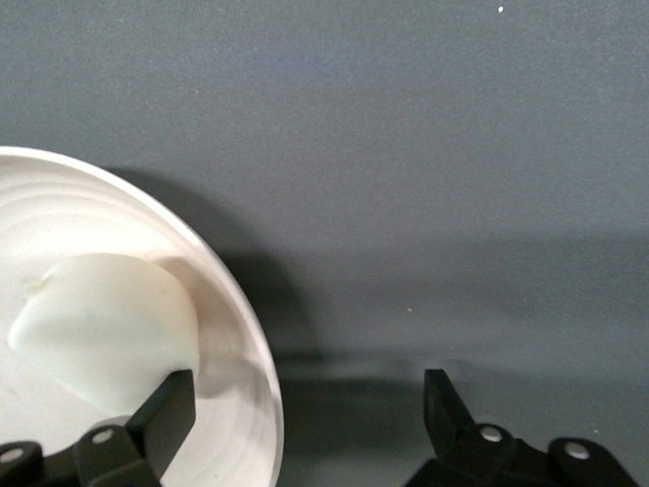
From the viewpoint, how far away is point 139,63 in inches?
5.92

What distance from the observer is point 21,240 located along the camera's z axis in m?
0.17

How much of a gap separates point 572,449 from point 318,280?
0.10 metres

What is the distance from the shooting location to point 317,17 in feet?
0.45

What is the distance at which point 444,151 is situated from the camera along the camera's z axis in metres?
0.14

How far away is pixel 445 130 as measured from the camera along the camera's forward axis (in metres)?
0.14

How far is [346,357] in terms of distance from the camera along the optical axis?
0.17 m

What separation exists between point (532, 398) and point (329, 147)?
0.426ft

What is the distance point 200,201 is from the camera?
159 millimetres

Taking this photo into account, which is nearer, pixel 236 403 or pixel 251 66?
pixel 251 66

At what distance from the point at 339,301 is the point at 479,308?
5.5 cm

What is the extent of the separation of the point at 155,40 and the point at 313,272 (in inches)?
4.24

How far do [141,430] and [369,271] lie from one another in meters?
0.09

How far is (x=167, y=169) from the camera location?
0.16 metres

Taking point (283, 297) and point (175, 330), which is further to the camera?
point (283, 297)

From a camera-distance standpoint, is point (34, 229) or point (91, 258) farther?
point (34, 229)

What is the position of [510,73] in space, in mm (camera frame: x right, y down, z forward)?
(63, -59, 134)

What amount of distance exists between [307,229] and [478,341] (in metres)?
0.08

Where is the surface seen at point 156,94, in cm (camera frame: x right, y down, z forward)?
(-6.6, -5.9, 15.2)

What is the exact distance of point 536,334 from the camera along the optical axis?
0.15m

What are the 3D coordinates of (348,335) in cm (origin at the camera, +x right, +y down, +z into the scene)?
(0.9, 3.8, 16.3)
